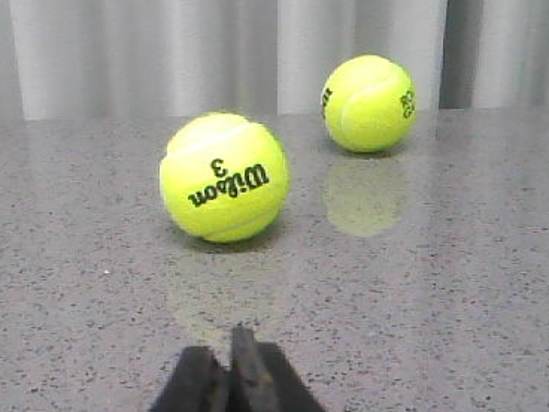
3D distance between the point at column 297, row 194 and the point at column 272, row 393: 37.3 cm
the point at column 328, row 215 observed depth: 43.2 cm
straight-line distance the point at column 281, row 72 to the point at column 328, row 215: 26.0 cm
